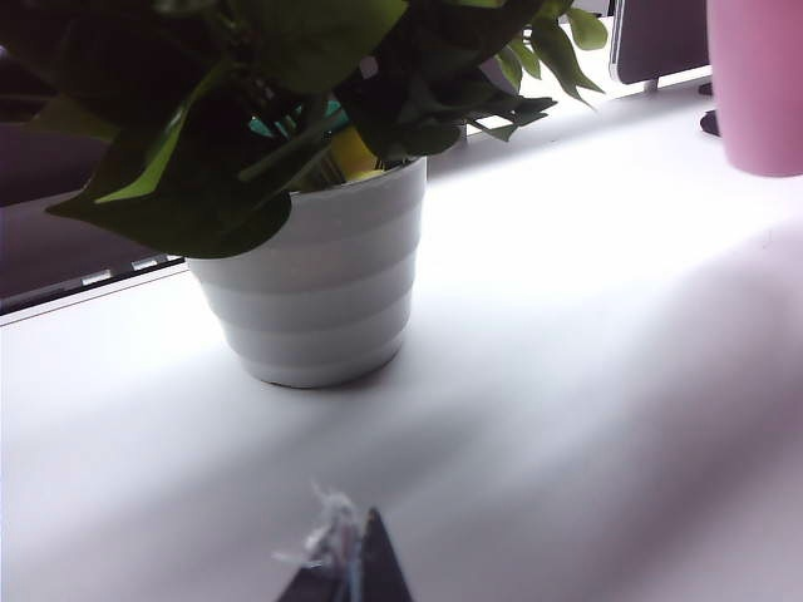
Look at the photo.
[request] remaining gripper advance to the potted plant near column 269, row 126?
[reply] 16.3 cm or so.
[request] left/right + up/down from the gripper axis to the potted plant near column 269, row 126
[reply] It's 4.8 cm to the left and 3.1 cm up in the gripper's frame.
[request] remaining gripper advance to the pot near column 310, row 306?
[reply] 19.8 cm or so.
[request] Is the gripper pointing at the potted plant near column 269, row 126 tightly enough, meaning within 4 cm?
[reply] No
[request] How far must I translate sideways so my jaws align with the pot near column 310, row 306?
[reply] Just about 4.7 cm to the left.
